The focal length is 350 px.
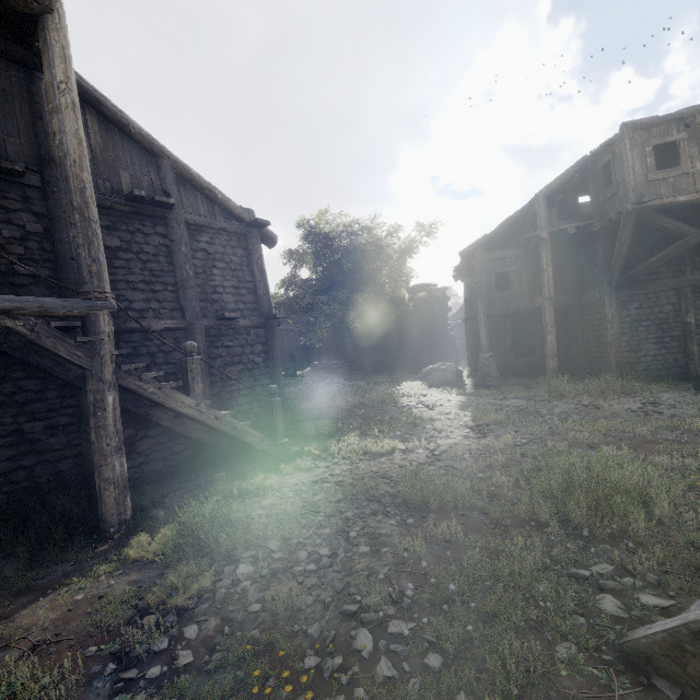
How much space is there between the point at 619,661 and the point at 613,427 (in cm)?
767

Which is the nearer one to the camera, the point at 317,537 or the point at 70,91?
the point at 317,537

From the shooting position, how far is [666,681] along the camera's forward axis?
2.48 metres

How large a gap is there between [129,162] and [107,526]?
26.5 ft

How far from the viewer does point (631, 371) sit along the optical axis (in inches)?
559

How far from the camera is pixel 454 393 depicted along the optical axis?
582 inches

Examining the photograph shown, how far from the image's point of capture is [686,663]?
2.38 m

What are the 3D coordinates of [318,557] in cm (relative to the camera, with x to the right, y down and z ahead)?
(-39, 259, 438)

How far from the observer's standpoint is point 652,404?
10.5 m

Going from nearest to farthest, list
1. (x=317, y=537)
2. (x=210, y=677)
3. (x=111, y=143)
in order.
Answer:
1. (x=210, y=677)
2. (x=317, y=537)
3. (x=111, y=143)

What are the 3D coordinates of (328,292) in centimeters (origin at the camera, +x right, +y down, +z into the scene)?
(-135, -364, 2220)

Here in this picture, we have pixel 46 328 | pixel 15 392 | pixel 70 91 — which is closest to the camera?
pixel 46 328

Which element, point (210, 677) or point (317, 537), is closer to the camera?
point (210, 677)

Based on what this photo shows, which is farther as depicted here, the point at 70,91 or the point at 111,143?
the point at 111,143

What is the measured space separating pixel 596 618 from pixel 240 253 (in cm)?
1074

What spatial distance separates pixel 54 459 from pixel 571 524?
8954mm

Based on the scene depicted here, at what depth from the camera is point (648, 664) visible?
2.59 meters

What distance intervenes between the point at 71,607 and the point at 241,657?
236 centimetres

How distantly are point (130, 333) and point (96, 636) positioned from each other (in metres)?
6.15

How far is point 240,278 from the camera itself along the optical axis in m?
10.5

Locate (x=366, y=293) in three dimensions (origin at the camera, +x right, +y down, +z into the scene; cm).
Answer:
(104, -346, 2152)

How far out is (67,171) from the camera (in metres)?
5.70

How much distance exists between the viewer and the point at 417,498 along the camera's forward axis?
5.43m
